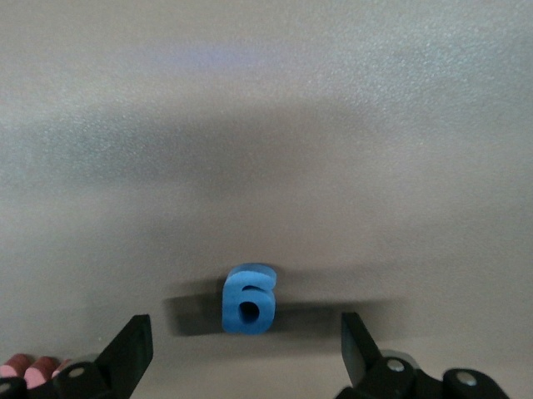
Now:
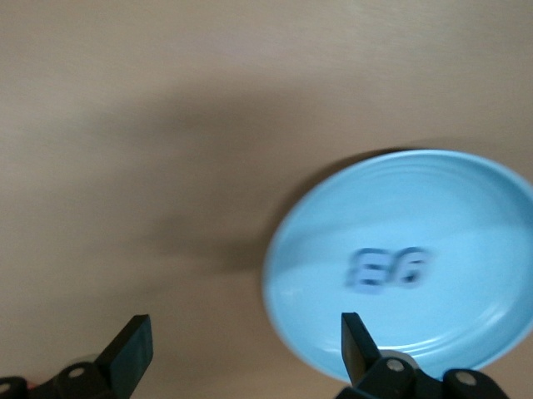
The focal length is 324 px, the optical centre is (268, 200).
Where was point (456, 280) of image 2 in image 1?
out of view
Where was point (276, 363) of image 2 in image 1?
out of view
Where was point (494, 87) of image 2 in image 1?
out of view
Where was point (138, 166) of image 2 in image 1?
[471, 179]
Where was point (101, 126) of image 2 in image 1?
[430, 100]
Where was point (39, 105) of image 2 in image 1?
[327, 50]
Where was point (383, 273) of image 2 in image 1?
out of view
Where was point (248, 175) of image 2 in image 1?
out of view
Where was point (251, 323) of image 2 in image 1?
out of view
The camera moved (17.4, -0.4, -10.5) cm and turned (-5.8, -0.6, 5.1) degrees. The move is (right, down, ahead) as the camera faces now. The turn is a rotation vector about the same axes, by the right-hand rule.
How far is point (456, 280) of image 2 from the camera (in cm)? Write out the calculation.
In image 1: out of view, so can't triangulate
Depth ~ 24.5 cm
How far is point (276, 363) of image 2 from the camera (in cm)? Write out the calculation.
In image 1: out of view, so can't triangulate
Depth ~ 29.1 cm
